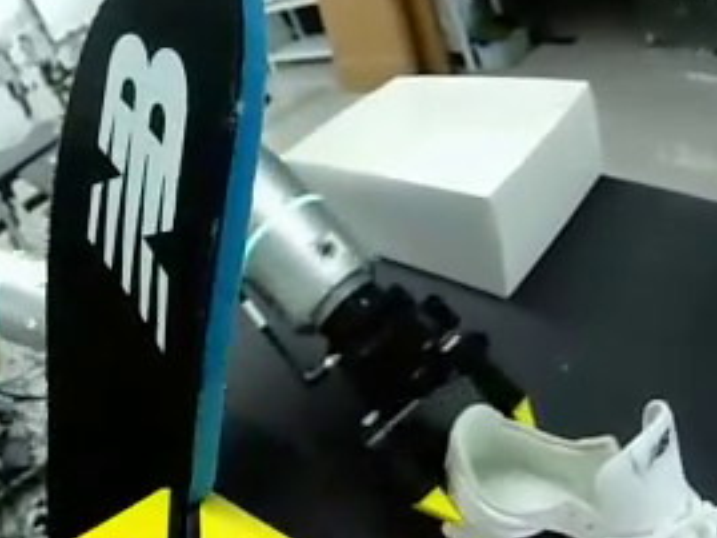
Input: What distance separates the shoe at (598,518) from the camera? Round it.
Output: Approx. 13 inches
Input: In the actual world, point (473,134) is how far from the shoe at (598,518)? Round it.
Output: Approx. 19 inches
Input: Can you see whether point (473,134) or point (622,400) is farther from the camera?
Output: Point (473,134)
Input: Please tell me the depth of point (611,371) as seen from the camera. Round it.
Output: Approx. 21 inches
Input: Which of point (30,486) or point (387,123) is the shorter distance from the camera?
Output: Point (387,123)
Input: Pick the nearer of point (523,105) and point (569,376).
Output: Point (569,376)
